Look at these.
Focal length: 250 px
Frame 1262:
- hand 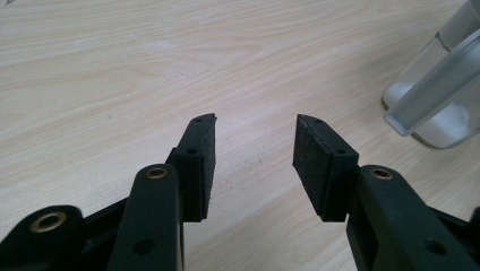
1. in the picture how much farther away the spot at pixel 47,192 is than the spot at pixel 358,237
3 in.
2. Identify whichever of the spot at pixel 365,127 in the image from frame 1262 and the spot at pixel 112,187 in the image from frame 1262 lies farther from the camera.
That's the spot at pixel 365,127 in the image from frame 1262.
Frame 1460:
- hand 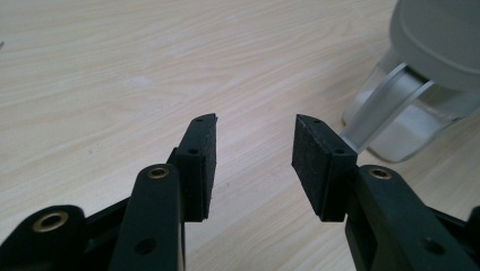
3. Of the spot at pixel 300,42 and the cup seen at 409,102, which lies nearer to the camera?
The cup seen at 409,102 is closer.
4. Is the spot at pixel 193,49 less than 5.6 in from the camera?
no
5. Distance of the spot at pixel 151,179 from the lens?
I'd say 3 in.
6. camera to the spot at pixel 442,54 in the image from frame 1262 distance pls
About 7 in from the camera.
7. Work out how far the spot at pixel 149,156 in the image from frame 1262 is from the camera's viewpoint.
About 6 in.
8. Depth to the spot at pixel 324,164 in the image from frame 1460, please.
Roughly 3 in.
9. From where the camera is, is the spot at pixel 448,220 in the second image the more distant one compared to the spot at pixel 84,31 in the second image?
no
